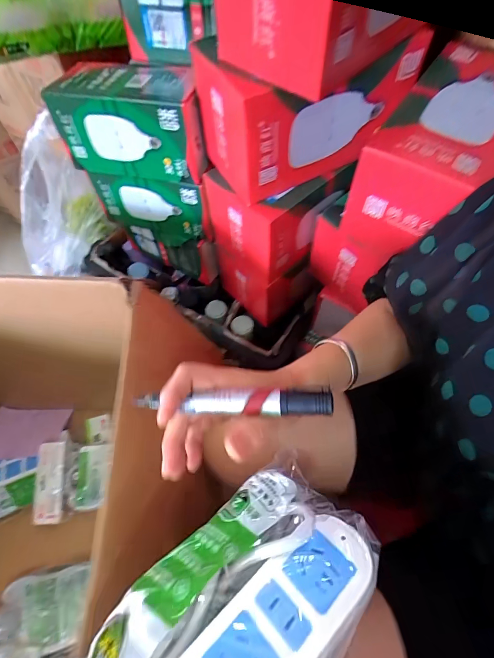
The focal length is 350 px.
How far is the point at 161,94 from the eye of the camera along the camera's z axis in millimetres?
427

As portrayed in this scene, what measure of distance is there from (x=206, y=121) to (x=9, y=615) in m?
0.864

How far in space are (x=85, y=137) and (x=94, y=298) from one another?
223 millimetres

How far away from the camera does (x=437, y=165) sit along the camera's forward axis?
1.104 ft

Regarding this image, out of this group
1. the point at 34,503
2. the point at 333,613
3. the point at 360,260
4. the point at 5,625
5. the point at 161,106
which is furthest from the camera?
the point at 34,503

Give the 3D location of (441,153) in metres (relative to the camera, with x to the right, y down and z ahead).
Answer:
(0.190, -0.171, 0.339)

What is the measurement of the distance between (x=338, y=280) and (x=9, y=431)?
79.2cm

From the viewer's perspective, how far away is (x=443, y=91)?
0.381m

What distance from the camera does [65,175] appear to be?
66.2cm

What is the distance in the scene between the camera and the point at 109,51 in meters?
0.511

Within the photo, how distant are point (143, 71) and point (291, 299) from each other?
40.3cm

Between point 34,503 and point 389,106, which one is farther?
point 34,503

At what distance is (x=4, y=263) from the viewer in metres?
1.239

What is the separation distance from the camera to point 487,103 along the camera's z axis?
370 millimetres

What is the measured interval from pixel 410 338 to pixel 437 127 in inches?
8.74

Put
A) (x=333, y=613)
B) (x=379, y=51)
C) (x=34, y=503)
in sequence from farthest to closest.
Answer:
(x=34, y=503) > (x=379, y=51) > (x=333, y=613)

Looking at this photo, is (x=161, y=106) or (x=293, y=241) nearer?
(x=161, y=106)

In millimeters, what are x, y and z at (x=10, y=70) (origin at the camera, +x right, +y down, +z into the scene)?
(-416, -456, 615)

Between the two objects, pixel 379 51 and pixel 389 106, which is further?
pixel 389 106

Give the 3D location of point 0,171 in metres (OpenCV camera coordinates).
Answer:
(-0.641, -0.409, 0.907)

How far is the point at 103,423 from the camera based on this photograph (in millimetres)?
824

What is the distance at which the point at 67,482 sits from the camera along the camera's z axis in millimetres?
722

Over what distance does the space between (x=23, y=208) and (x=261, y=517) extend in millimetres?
751
